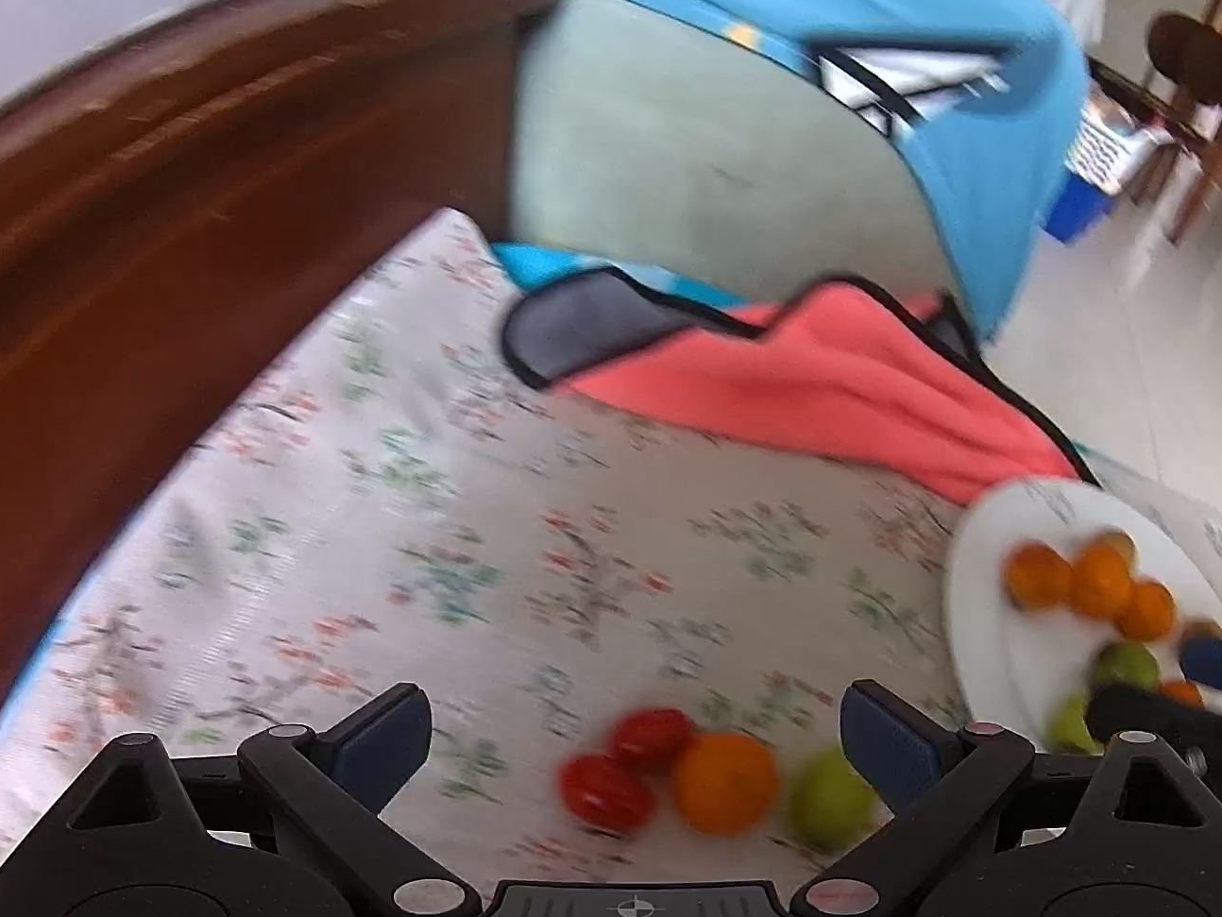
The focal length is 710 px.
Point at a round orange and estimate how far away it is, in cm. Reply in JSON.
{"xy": [722, 774], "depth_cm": 19.6}
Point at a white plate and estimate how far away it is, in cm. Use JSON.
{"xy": [1016, 663], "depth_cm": 25.6}
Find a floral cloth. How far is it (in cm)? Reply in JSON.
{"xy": [392, 514], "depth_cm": 26.7}
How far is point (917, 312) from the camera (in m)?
0.329
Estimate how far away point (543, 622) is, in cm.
24.4
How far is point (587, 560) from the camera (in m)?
0.264
